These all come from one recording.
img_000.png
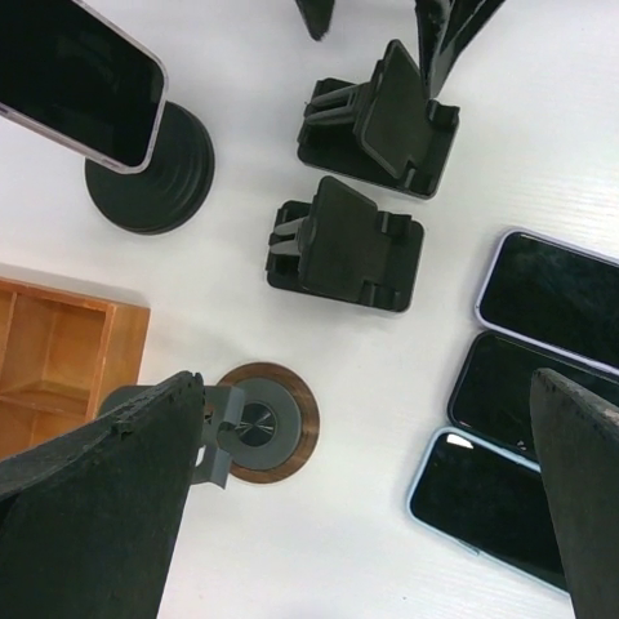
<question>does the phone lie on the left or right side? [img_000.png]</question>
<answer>right</answer>
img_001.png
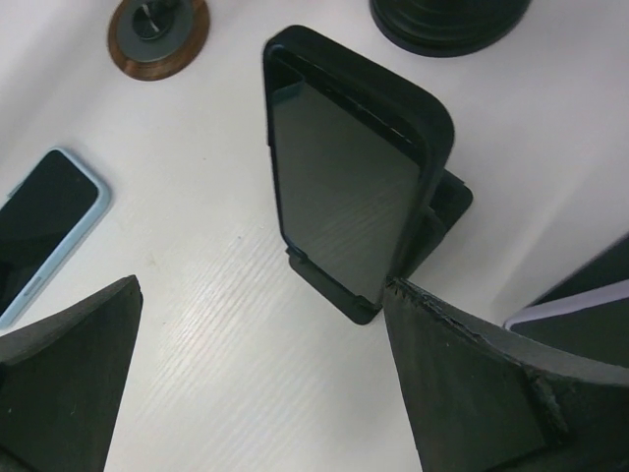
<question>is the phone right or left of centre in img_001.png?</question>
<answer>left</answer>
